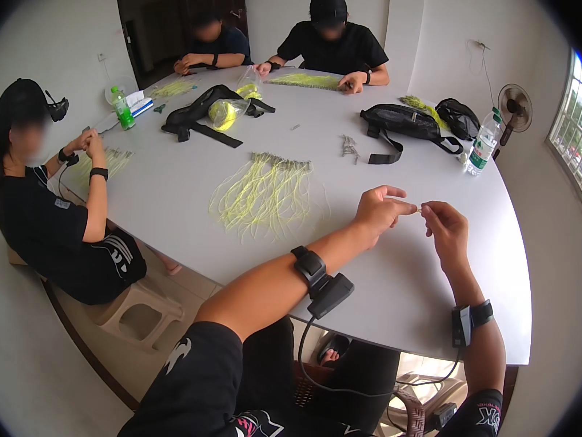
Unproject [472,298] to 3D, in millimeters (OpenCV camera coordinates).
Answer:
(306, 128, 264)

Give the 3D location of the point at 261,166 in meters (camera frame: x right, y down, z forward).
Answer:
(-0.068, -0.124, 0.516)

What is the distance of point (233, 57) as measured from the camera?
1056 millimetres

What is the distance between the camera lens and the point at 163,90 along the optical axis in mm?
972

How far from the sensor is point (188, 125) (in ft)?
2.090

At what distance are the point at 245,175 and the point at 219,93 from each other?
432 mm

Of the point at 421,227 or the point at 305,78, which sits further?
the point at 305,78

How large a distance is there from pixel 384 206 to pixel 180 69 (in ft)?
4.800

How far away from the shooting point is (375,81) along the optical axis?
840 millimetres

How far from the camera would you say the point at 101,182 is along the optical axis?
42.3 centimetres

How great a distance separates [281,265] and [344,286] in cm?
9.2

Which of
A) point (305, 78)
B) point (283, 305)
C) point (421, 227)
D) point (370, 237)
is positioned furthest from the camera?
point (305, 78)

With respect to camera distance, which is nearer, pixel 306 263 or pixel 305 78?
pixel 306 263

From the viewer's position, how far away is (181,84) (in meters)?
0.979

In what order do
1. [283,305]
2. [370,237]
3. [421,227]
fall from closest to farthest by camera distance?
[283,305] < [370,237] < [421,227]

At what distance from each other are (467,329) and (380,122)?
1.947ft

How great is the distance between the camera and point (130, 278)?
2.078ft

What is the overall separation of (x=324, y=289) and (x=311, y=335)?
2.504 ft

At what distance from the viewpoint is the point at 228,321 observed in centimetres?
25.4

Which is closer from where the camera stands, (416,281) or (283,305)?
(283,305)

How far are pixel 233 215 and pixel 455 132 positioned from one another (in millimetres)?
863

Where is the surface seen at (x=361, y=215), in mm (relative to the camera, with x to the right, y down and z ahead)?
(116, -6, 354)

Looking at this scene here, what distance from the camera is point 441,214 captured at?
341mm
